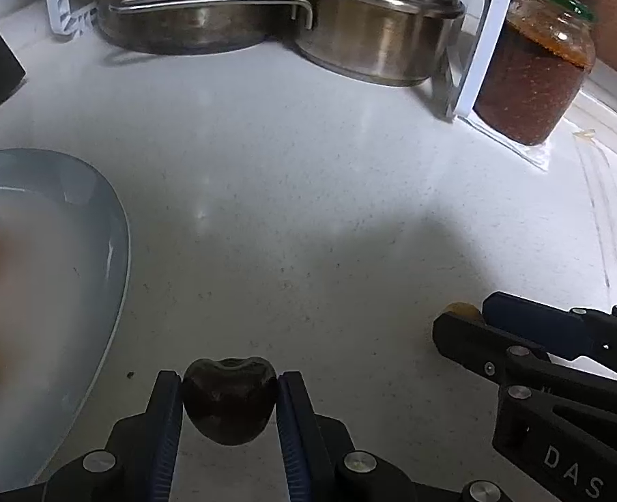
From where the camera stands, is point (521, 246) or point (61, 17) closer?
Answer:
point (521, 246)
What's the 3D distance point (124, 281) to point (521, 246) (inches)?
Answer:
9.5
What is the direct line distance between point (453, 29) and point (521, 286) (inches)?
Answer:
10.1
Which is nearer to the camera, would you say: point (124, 281) or point (521, 286)?
Answer:
point (124, 281)
Which is farther from the spot the photo was taken from, point (532, 122) or point (369, 330)?
Answer:
point (532, 122)
